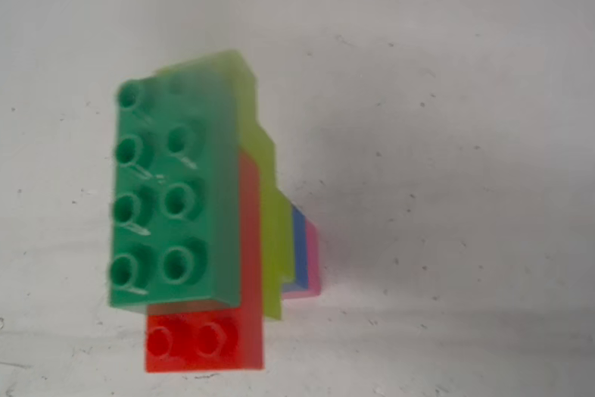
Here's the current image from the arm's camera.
<question>Is the dark green lego brick near x=174, y=267 under 20 mm wide? (Y/N)</question>
<answer>N</answer>
<question>To place the dark green lego brick near x=174, y=267 at the horizontal centre of the image, should we move it left or right?</question>
<answer>right</answer>
